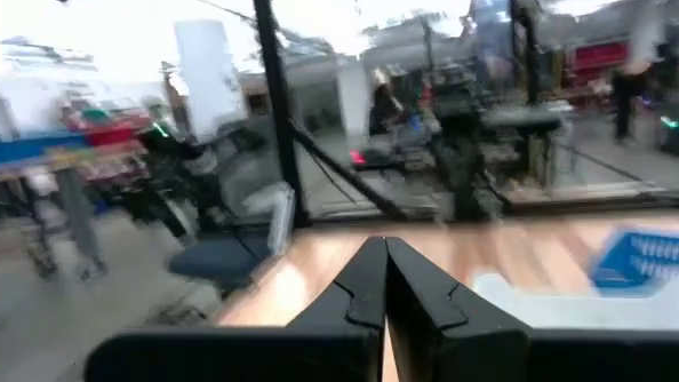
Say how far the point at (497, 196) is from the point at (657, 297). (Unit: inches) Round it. 17 inches
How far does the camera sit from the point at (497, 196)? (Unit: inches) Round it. 29 inches
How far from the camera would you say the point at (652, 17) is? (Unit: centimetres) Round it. 393 centimetres
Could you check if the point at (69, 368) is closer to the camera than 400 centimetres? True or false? True
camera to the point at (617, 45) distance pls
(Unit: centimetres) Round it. 411 centimetres
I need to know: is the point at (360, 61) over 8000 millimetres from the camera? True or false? False
